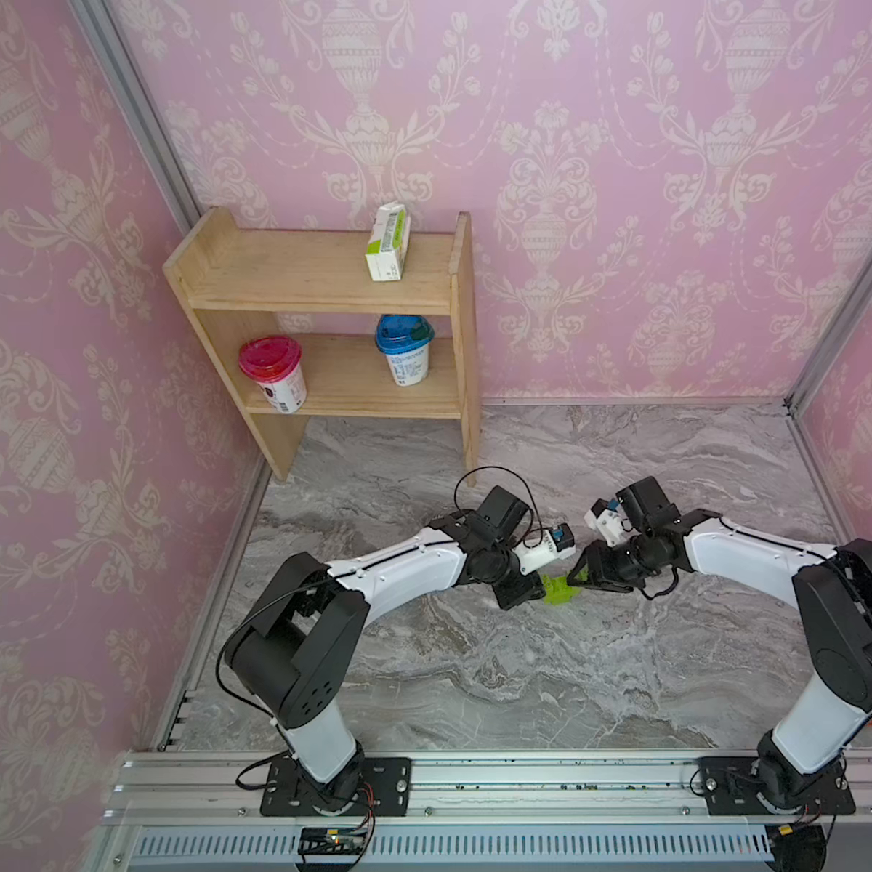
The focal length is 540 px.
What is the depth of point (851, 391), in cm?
108.7
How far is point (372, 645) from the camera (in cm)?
88.6
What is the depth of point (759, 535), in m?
0.60
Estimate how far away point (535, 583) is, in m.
0.79
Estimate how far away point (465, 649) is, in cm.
87.9
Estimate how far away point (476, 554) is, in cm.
66.1
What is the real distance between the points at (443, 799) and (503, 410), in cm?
74.8
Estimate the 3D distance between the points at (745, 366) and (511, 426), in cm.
53.4
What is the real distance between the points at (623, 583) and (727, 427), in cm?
53.5
